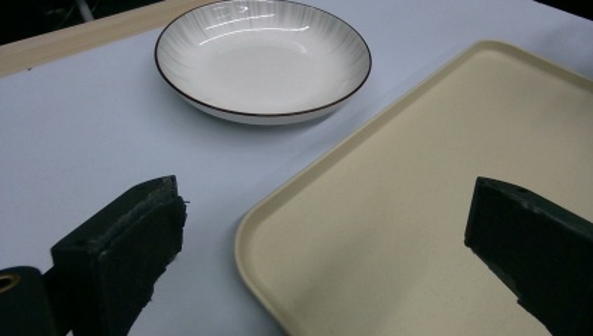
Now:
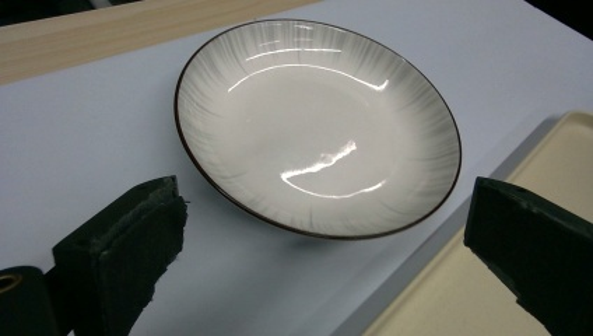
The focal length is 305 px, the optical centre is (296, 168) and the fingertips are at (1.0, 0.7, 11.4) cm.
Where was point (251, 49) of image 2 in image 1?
[211, 22]
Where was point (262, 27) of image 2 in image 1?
[217, 5]
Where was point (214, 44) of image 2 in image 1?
[182, 19]
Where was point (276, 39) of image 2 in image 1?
[229, 14]
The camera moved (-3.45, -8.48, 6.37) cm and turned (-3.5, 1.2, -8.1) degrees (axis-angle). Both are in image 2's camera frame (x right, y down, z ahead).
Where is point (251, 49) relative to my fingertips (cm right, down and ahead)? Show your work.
Same point in image 1: (211, 22)
Lens distortion: small
Without the rotation = (211, 22) rotated by (3.5, -1.2, 8.1) degrees = (225, -14)
Shift in y = -14 - 49 = -63 px
Pixels from centre = -14 - 168 = -182 px
Depth = (focal length × move down - pixels from centre × move ahead) / shift = (305 × (-8.48) - (-182) × 6.37) / (-63) = (-2586.4 - (-1159.34)) / (-63) = -1427.06 / (-63) = 22.7 cm
Right of the camera = (x - centre x) × depth / focal length = (251 - 296) × 22.7 / 305 = -3.3 cm
Down from the camera = (y - centre y) × depth / focal length = (49 - 168) × 22.7 / 305 = -8.9 cm
Offset = (right, down, depth) - fingertips = (-3.3, -8.9, 22.7) - (1.0, 0.7, 11.4) = (-4.3, -9.6, 11.3) cm
Is that point where the fingertips would close? no
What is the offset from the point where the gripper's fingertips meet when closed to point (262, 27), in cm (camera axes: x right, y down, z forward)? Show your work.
Same point in image 1: (217, 5)
Lens distortion: small
Without the rotation = (217, 5) rotated by (3.5, -1.2, 8.1) degrees = (233, -31)
Shift in y = -31 - 27 = -58 px
Pixels from centre = -31 - 168 = -199 px
Depth = (focal length × move down - pixels from centre × move ahead) / shift = (305 × (-8.48) - (-199) × 6.37) / (-58) = (-2586.4 - (-1267.63)) / (-58) = -1318.77 / (-58) = 22.7 cm
Right of the camera = (x - centre x) × depth / focal length = (262 - 296) × 22.7 / 305 = -2.5 cm
Down from the camera = (y - centre y) × depth / focal length = (27 - 168) × 22.7 / 305 = -10.5 cm
Offset = (right, down, depth) - fingertips = (-2.5, -10.5, 22.7) - (1.0, 0.7, 11.4) = (-3.5, -11.2, 11.3) cm
Is that point where the fingertips would close? no
